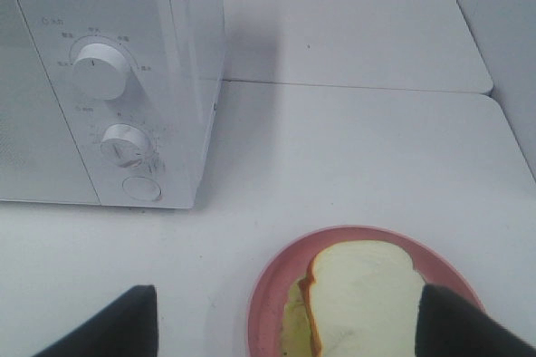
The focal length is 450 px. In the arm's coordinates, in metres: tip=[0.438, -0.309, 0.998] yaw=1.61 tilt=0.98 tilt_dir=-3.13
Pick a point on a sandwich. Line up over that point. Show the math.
Sandwich: pixel (367, 321)
Where the gripper would land: below the image
Gap right in the image ~ 0.075 m
Gap up in the image ~ 0.083 m
Image right, in the arm's axes = (cos(yaw), sin(yaw)) = (cos(1.61), sin(1.61)) = (-0.039, 0.999)
Image up, in the arm's axes = (-sin(yaw), cos(yaw)) = (-0.999, -0.039)
Move = gap right * image right + gap up * image up = 0.075 * (-0.039, 0.999) + 0.083 * (-0.999, -0.039) = (-0.086, 0.072) m
Goal = tip + move = (0.438, -0.309) + (-0.086, 0.072) = (0.352, -0.237) m
Length of the move = sqrt((-0.086)**2 + 0.072**2) = 0.112 m
Already lined up (within 0.02 m)? 0.112 >= 0.02, so no
